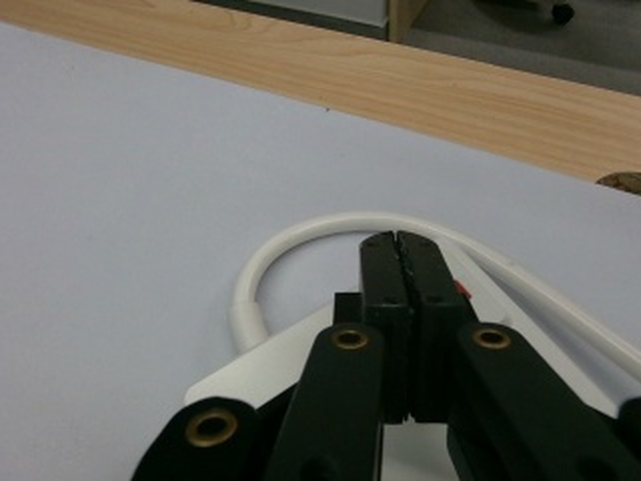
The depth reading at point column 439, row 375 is 7cm.
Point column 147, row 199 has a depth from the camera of 18cm.
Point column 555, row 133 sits 21cm from the camera.
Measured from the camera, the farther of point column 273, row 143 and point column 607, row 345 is point column 273, row 143.
